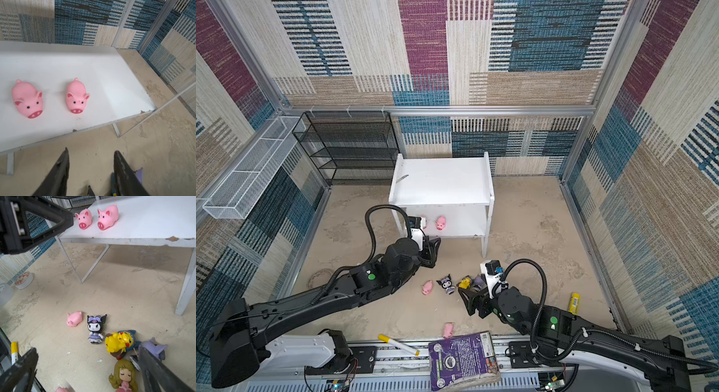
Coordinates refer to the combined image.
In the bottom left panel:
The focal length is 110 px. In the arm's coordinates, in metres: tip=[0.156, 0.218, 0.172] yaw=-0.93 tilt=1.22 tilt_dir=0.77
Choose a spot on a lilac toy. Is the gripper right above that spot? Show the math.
Lilac toy: at (153, 346)
Spot straight below the gripper: (113, 376)
Error right in the picture ≈ 0.076 m
Error up in the picture ≈ 0.035 m
Picture right, in the arm's axes = (cos(yaw), sin(yaw)) = (cos(-0.93), sin(-0.93)) = (0.598, -0.802)
Picture up, in the arm's axes = (-sin(yaw), cos(yaw)) = (0.802, 0.598)
Move = error right × picture right + error up × picture up = 0.076 × (0.598, -0.802) + 0.035 × (0.802, 0.598) = (0.074, -0.040) m
New position = tip + move = (0.156, 0.218) + (0.074, -0.040) = (0.230, 0.178) m
Length of the move = √(0.074² + (-0.040)²) = 0.084 m
Lined up (within 0.02 m)? 0.084 ≥ 0.02, so no
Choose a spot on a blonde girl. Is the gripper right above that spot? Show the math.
Blonde girl: at (123, 376)
Spot straight below the gripper: (113, 376)
Error right in the picture ≈ 0.017 m
Error up in the picture ≈ -0.001 m
Picture right, in the arm's axes = (cos(yaw), sin(yaw)) = (cos(-0.93), sin(-0.93)) = (0.598, -0.802)
Picture up, in the arm's axes = (-sin(yaw), cos(yaw)) = (0.802, 0.598)
Move = error right × picture right + error up × picture up = 0.017 × (0.598, -0.802) + (-0.001) × (0.802, 0.598) = (0.009, -0.014) m
New position = tip + move = (0.156, 0.218) + (0.009, -0.014) = (0.165, 0.204) m
Length of the move = √(0.009² + (-0.014)²) = 0.017 m
Lined up (within 0.02 m)? 0.017 < 0.02, so yes
